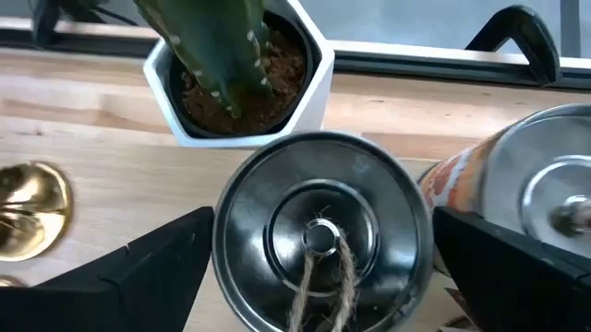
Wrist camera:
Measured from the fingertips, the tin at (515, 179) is 6.7 centimetres away.
